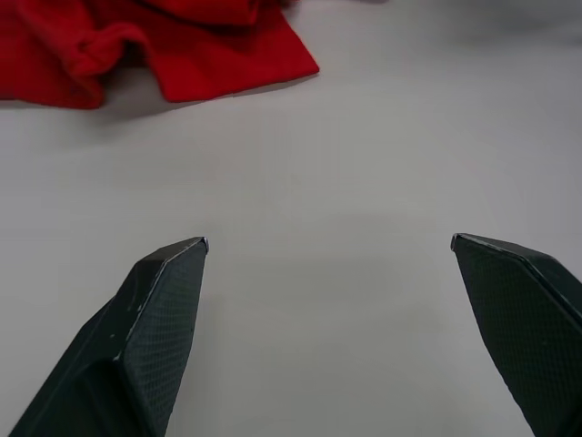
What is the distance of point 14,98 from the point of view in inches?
6.63

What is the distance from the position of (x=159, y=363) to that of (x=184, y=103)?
0.136 meters

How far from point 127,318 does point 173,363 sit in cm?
1.6

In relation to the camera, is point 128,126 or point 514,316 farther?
point 128,126

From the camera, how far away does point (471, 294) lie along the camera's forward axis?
9.2 cm

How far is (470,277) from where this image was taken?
0.091 m

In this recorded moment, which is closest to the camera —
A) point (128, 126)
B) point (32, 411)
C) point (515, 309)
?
point (32, 411)

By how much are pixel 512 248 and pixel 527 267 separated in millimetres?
11

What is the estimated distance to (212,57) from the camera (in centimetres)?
19.0

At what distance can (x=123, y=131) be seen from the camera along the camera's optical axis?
16.1 centimetres

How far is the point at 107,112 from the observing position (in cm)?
16.6

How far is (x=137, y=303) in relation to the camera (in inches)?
2.50

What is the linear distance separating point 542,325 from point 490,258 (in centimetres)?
2.0

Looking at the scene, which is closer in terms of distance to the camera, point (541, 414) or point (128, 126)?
point (541, 414)

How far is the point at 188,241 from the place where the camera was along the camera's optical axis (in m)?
0.097

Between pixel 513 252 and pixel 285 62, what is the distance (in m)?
0.156

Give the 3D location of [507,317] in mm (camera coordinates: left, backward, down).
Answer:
(-46, -75, 21)

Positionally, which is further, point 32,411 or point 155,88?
point 155,88

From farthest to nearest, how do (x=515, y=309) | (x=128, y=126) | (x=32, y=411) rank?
(x=128, y=126) > (x=515, y=309) > (x=32, y=411)

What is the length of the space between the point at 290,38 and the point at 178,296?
171 mm

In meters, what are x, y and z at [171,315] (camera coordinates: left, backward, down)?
(0.024, -0.073, 0.020)

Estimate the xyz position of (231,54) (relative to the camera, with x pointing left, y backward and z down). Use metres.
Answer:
(0.032, -0.193, -0.088)

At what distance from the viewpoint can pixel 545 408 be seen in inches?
2.50
